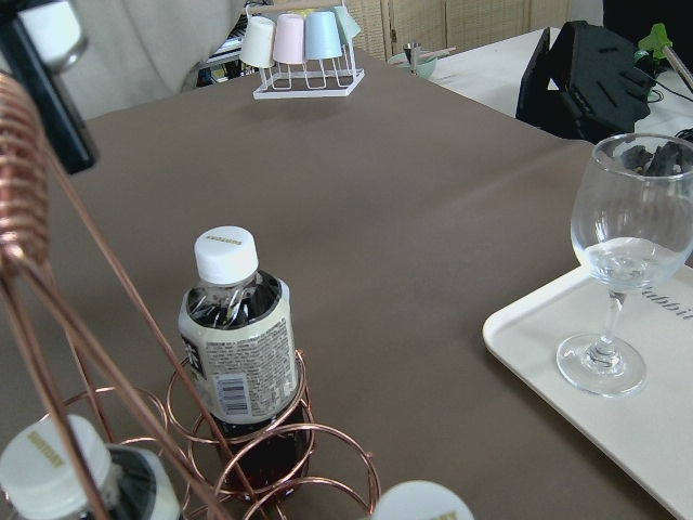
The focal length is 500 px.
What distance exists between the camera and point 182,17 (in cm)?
167.2

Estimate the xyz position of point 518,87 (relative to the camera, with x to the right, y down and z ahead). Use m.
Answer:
(0.417, -0.420, 1.227)

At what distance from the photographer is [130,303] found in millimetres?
593

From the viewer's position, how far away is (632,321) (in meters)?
0.46

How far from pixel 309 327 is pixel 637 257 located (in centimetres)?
30.8

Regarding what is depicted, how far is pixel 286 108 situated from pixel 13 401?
2.448 feet

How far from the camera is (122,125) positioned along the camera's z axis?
1121 millimetres

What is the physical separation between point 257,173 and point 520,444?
59.0 centimetres

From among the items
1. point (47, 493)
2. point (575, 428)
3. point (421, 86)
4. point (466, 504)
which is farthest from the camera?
point (421, 86)

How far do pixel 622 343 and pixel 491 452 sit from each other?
161mm

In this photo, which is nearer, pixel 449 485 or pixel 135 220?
pixel 449 485

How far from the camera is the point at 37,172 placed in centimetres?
9.5

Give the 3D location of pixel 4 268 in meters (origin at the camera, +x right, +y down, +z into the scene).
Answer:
(-0.063, 0.002, 0.091)

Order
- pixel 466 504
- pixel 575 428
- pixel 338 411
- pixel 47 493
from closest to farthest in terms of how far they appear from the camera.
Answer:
pixel 47 493
pixel 466 504
pixel 575 428
pixel 338 411

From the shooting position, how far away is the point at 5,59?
0.10 metres

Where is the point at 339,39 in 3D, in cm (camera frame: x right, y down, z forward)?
(-1.7, -45.2, 103.5)

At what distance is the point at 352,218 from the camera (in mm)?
672

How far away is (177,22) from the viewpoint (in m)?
1.67

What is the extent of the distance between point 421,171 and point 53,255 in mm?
543

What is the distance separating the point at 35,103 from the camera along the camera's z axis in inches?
3.99

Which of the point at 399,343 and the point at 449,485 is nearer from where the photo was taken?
the point at 449,485

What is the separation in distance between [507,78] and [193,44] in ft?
3.52

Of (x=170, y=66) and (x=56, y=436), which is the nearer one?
(x=56, y=436)
